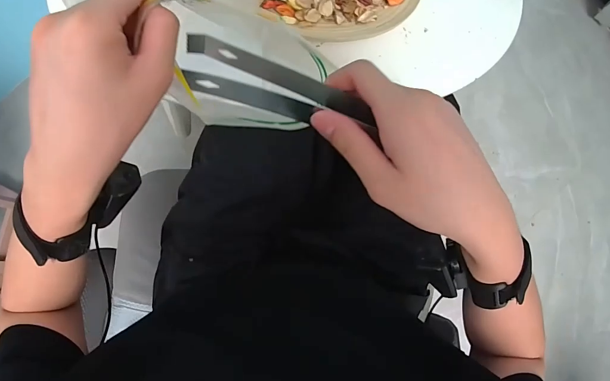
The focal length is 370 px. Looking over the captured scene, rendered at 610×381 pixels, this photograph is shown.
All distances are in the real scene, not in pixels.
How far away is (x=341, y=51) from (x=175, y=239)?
0.348 m

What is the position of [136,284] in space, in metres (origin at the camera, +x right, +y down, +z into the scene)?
(-0.285, 0.157, 0.563)

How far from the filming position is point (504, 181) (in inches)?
42.17

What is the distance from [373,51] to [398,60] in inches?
1.41

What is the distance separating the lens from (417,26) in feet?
1.541

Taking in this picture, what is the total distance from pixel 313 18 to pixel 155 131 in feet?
2.510

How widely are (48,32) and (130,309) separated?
0.552m

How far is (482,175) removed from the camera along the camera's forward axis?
0.726 feet

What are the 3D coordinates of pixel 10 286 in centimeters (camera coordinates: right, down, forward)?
(-26.3, 8.0, 24.2)

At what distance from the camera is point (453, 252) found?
0.285 metres

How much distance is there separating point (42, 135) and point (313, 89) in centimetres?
18.3

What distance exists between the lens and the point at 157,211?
56.6 cm

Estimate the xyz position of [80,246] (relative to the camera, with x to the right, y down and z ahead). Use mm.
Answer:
(-157, 36, 221)

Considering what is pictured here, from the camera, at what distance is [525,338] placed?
0.293 metres

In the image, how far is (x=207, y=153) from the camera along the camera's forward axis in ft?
1.605

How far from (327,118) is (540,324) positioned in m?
0.299

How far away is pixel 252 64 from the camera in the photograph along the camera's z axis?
253 millimetres

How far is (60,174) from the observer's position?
167 mm
